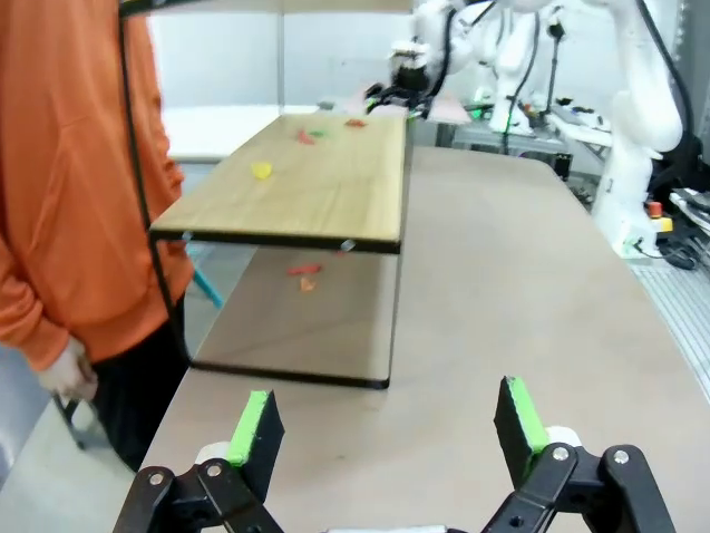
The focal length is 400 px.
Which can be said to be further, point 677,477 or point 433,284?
point 433,284

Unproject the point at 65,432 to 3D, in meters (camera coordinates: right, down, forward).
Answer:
(-1.082, 0.612, 1.134)

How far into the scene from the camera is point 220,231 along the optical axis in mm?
292

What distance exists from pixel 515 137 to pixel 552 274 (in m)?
1.454

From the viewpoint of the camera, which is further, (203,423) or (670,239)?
(670,239)

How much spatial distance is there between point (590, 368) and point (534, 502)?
1.293ft

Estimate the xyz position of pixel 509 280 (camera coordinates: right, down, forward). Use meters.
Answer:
(0.214, 0.019, 0.529)

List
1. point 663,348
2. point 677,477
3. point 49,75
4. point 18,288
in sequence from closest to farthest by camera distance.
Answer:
point 677,477
point 49,75
point 18,288
point 663,348

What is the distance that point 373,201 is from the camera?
0.334 meters

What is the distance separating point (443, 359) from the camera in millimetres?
406

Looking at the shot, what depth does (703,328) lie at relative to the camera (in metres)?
0.632

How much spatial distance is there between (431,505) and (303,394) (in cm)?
15.7

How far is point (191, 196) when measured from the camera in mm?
342

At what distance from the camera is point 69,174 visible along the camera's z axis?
1.275 feet

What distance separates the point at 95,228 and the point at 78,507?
3.635 ft

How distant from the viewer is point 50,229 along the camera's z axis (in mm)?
393

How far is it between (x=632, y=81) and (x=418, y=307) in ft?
2.314

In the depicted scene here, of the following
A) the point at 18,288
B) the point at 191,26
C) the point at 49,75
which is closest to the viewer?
the point at 49,75

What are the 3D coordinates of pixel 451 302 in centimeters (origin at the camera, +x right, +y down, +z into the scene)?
(12.0, 4.4, 48.6)

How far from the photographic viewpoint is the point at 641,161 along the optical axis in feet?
2.460

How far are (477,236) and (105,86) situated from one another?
0.590m

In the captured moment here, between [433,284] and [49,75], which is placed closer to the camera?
[49,75]

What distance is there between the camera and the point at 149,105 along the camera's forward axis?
21.97 inches
